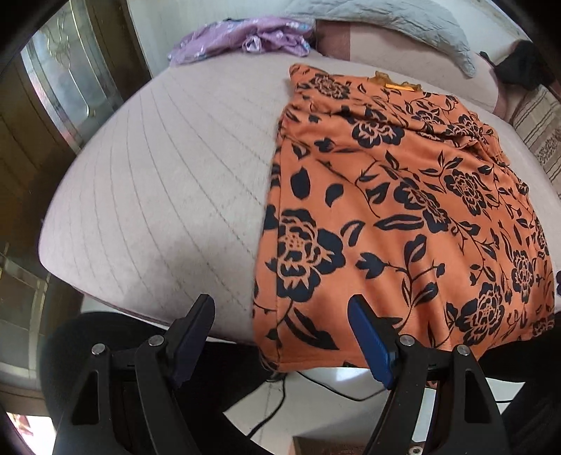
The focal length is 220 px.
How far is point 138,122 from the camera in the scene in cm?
30.4

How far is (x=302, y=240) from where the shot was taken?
0.516 ft

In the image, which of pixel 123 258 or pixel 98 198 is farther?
pixel 98 198

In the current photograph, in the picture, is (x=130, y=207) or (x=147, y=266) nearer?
(x=147, y=266)

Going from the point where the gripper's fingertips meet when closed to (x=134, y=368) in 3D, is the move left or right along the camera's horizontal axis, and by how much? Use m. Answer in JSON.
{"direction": "left", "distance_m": 0.055}

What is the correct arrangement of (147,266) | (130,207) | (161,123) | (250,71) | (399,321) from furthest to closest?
1. (250,71)
2. (161,123)
3. (130,207)
4. (147,266)
5. (399,321)

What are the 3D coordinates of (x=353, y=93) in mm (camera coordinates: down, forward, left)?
(-233, 269, -117)

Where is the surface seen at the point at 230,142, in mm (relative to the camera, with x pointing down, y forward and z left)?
(-116, 234, 58)

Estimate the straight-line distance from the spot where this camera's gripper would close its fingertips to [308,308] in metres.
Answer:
0.031

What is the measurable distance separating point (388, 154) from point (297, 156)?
110mm

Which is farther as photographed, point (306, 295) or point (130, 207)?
point (130, 207)

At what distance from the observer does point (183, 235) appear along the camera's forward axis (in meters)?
0.181

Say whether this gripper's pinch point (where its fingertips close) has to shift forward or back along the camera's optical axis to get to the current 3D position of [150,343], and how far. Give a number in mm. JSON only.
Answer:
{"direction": "back", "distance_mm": 64}

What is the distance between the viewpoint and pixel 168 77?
0.427m

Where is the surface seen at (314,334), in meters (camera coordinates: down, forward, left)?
(0.070, 0.148, -0.026)

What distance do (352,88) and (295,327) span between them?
35.4 cm

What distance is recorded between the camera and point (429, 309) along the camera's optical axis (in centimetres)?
12.9

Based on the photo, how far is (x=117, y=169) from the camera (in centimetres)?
23.7

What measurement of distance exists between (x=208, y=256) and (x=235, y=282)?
1.28 inches

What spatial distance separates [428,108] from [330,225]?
316 mm

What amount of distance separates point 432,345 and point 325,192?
0.152m

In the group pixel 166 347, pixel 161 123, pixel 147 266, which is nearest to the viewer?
pixel 166 347

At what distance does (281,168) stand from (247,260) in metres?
0.086

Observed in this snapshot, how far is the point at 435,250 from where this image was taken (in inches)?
5.61

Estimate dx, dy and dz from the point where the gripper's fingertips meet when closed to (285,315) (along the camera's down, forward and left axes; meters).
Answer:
(0.020, 0.019, -0.004)

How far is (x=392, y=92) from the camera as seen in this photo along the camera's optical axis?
279 mm

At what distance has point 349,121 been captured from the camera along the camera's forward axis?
0.681ft
